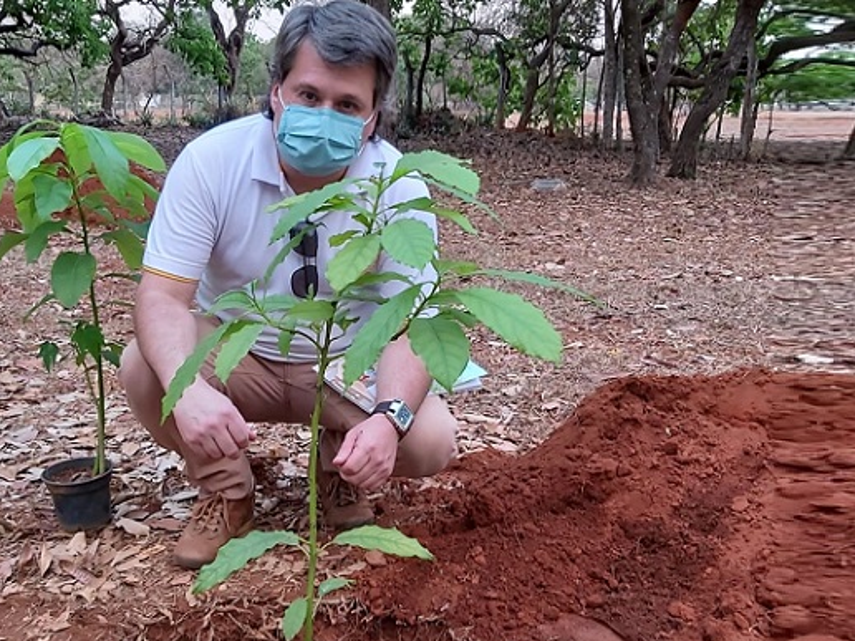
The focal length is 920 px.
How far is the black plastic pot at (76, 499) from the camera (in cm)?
235.9
